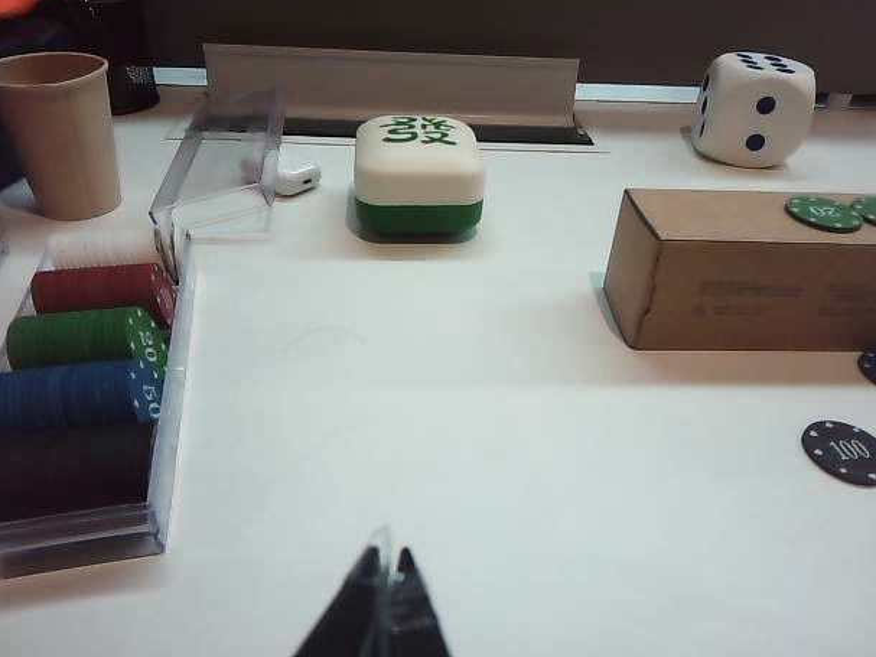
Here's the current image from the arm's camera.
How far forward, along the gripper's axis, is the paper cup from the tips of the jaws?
35 cm
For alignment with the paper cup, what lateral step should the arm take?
left 24 cm
